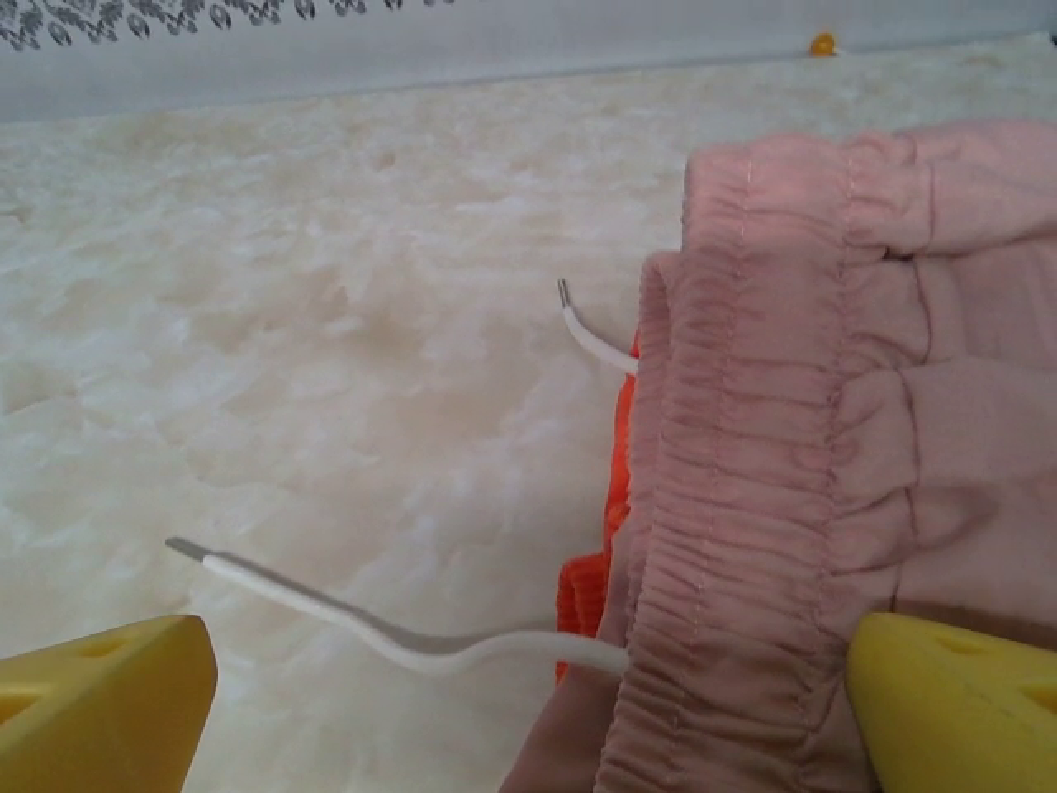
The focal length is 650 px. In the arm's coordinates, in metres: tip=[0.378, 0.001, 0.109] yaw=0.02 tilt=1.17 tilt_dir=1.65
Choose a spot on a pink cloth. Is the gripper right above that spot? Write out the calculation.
Pink cloth: pixel (843, 453)
Spot straight below the gripper: (581, 784)
Error right in the image: about 0.047 m
Error up in the image: about 0.023 m
Image right, in the arm's axes = (cos(yaw), sin(yaw)) = (cos(0.02), sin(0.02)) = (1.000, 0.020)
Image up, in the arm's axes = (-sin(yaw), cos(yaw)) = (-0.020, 1.000)
Move = error right * image right + error up * image up = 0.047 * (1.000, 0.020) + 0.023 * (-0.020, 1.000) = (0.047, 0.024) m
New position = tip + move = (0.378, 0.001) + (0.047, 0.024) = (0.425, 0.025) m
Length of the move = sqrt(0.047^2 + 0.024^2) = 0.053 m
Lined up (within 0.02 m)? 0.053 >= 0.02, so no
